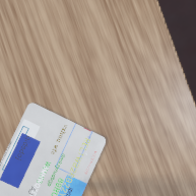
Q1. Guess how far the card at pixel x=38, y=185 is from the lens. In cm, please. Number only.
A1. 16.6

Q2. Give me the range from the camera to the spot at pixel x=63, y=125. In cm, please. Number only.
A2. 17.4

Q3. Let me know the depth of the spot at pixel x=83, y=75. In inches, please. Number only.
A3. 7.1

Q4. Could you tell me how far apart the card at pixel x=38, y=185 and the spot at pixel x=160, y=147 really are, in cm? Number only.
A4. 8.2

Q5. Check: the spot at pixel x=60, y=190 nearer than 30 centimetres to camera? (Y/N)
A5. Y

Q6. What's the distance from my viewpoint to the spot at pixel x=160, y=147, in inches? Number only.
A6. 7.5

